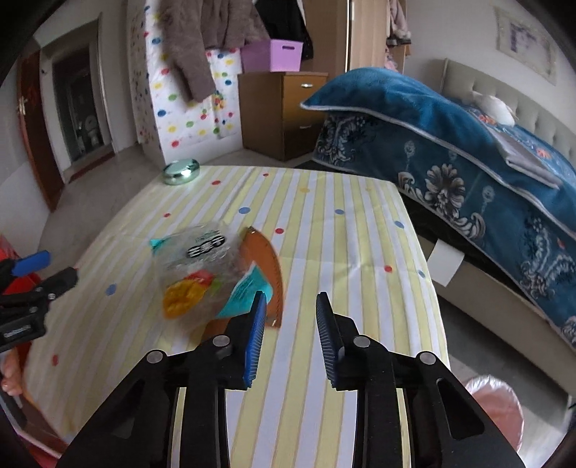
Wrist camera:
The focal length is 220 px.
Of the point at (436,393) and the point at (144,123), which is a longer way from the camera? the point at (144,123)
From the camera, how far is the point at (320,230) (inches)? ~9.8 inches
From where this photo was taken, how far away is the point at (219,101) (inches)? ~47.1 inches
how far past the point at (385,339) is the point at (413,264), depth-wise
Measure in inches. ~2.5 inches
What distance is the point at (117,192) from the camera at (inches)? ~47.2 inches
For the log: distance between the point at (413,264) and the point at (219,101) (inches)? ~59.3 inches
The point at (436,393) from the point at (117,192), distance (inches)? ~70.0 inches
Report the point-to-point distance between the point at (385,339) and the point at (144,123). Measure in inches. ~72.1 inches
